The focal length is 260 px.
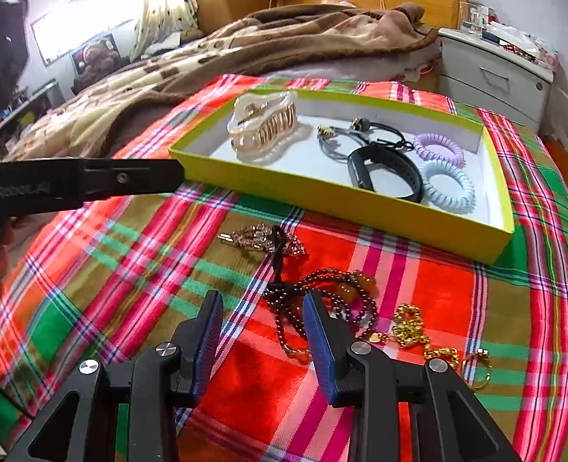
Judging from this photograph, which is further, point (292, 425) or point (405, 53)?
point (405, 53)

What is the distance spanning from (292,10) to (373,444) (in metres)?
1.562

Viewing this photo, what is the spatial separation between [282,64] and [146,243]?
0.509 meters

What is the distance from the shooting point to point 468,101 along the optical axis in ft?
2.062

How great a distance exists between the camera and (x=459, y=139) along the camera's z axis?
0.712 feet

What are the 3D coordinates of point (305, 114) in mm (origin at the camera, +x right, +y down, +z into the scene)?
(27, -136, 288)

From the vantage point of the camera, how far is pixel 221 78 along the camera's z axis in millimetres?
416

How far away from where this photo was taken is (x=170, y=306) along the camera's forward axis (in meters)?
0.152

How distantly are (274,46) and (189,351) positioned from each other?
665 mm

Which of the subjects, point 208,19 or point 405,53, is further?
point 208,19

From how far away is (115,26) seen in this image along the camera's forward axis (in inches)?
57.97

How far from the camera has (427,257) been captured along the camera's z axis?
15.1 centimetres

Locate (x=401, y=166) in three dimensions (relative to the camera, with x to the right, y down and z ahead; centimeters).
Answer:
(9.5, -5.1, 19.3)

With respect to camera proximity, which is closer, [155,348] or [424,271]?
[155,348]

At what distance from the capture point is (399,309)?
0.133 m

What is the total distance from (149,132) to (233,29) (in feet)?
3.689

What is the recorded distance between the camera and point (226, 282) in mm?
160

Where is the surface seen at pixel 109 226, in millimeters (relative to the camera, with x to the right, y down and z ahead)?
(-161, -4, 207)

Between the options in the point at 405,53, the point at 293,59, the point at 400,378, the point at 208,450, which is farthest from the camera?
the point at 405,53

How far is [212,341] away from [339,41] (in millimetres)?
730

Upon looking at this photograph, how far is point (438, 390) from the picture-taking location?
5.7 cm

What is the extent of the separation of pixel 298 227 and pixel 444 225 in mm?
96

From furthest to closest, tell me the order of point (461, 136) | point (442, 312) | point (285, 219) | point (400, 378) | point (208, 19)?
point (208, 19), point (461, 136), point (285, 219), point (442, 312), point (400, 378)
